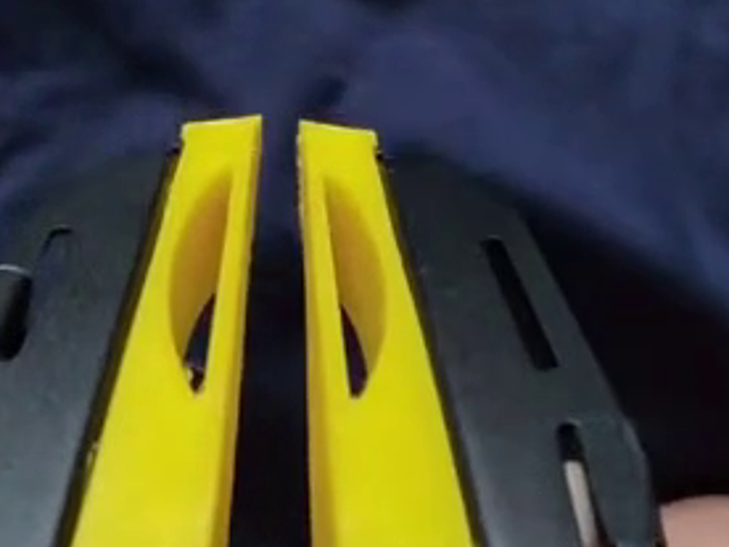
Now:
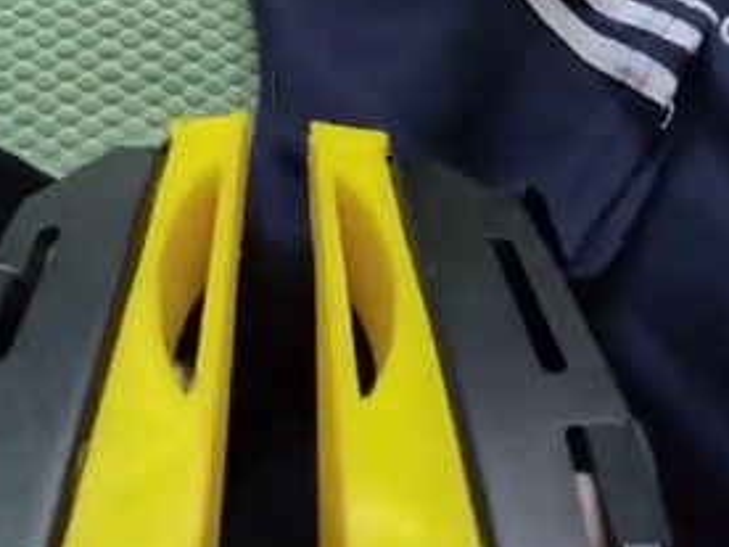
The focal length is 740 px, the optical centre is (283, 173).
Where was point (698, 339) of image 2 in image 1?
out of view
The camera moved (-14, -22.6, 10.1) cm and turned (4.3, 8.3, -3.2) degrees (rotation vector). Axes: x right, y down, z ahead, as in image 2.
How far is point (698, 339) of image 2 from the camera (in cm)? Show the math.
Match in image 1: out of view, so can't triangulate
Depth ≈ 26.3 cm
